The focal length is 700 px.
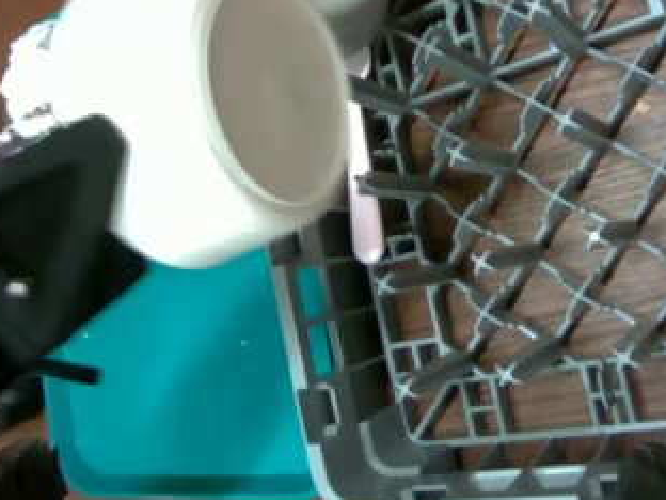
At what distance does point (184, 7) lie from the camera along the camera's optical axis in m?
0.21

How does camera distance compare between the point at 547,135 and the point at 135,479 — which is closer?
the point at 547,135

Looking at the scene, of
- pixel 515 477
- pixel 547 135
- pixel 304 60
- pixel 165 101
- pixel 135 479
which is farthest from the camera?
pixel 135 479

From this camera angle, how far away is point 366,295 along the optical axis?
17.05 inches

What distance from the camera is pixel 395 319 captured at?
1.431ft

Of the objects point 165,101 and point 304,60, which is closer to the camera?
point 165,101

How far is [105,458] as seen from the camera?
596mm

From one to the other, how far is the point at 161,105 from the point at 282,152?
0.04 meters

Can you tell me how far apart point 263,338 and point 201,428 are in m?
0.10

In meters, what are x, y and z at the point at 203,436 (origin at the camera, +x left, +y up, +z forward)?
(0.099, -0.143, 0.537)

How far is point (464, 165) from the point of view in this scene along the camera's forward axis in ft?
1.12

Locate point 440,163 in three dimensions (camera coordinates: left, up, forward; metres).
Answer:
(-0.065, 0.052, 0.415)

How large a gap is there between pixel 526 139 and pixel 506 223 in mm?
49

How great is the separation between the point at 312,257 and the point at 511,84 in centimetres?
15.1

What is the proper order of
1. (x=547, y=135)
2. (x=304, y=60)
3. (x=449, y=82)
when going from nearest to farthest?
(x=304, y=60), (x=547, y=135), (x=449, y=82)

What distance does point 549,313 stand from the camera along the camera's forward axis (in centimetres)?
39.2

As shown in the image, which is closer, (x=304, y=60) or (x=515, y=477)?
(x=304, y=60)

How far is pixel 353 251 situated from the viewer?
425 mm

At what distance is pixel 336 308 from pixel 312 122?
0.17 metres

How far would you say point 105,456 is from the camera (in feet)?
1.96

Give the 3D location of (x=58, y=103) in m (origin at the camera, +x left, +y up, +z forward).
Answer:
(0.088, 0.047, 0.220)

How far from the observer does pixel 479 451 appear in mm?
410

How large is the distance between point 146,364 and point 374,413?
23.5 cm
